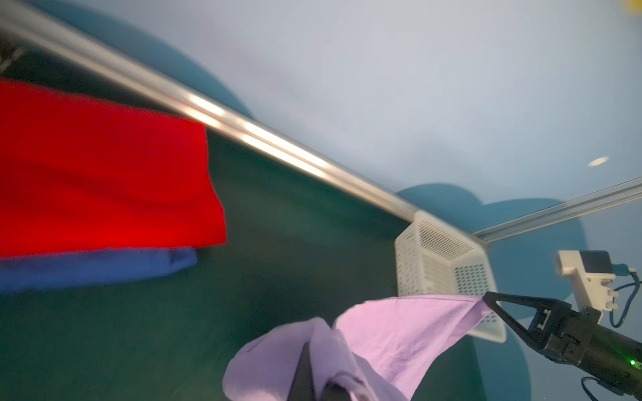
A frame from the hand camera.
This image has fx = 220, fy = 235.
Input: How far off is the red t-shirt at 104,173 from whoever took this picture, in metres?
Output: 0.261 metres
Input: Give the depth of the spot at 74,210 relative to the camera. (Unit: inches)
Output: 9.1 inches
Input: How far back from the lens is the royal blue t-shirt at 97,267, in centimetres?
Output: 24.9 centimetres
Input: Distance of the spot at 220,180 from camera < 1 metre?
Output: yep
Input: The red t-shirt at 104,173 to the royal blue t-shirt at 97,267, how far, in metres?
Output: 0.100 metres
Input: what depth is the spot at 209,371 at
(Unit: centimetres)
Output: 31.8 centimetres
